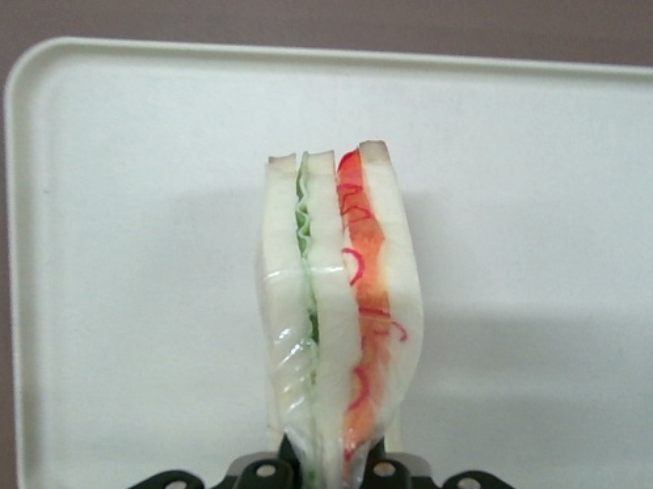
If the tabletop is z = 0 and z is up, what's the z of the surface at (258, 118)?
It's 0 millimeters up.

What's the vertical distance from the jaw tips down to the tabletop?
The drop is 126 millimeters.

